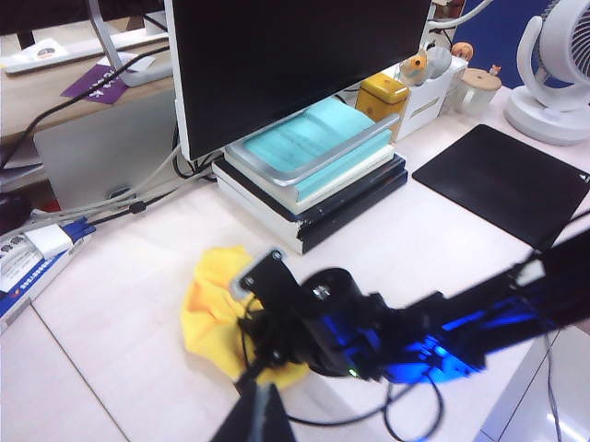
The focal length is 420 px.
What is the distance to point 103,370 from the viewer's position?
1.609ft

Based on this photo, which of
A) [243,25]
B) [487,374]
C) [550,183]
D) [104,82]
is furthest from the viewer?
[550,183]

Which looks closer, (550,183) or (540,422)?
(550,183)

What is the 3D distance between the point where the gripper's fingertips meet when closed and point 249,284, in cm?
33.9

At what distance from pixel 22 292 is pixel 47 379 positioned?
12.2cm

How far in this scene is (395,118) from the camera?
0.79 metres

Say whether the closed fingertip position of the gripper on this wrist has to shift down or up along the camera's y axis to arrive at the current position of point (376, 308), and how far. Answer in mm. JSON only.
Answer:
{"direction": "down", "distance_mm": 40}

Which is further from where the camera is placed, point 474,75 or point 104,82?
point 474,75

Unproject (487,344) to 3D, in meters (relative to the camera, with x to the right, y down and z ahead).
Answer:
(0.140, 0.093, 0.319)

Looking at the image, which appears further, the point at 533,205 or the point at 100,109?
the point at 533,205

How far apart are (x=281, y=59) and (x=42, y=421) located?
0.49m

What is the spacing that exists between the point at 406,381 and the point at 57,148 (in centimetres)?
52.4

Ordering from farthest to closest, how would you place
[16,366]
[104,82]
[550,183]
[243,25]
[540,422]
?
[540,422] > [550,183] > [104,82] > [16,366] > [243,25]

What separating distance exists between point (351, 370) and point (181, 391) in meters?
0.22

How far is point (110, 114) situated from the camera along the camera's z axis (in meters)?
0.60

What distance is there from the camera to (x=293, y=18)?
0.50 meters

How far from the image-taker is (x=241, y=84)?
491mm

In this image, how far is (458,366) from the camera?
338mm

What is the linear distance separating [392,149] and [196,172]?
1.162 ft

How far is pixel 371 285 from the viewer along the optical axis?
62.2cm

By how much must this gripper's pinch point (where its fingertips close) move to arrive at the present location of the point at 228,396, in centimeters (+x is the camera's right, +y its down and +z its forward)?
(-7.7, 16.3, 38.9)

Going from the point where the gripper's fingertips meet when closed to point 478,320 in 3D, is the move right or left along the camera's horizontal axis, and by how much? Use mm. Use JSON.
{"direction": "right", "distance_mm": 146}

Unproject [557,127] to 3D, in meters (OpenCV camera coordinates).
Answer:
(0.575, -0.214, 0.951)

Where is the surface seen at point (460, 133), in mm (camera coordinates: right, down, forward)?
(365, -207, 974)

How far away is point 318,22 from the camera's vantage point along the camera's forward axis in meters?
0.54

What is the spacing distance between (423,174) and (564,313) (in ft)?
1.91

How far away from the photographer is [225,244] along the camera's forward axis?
25.61 inches
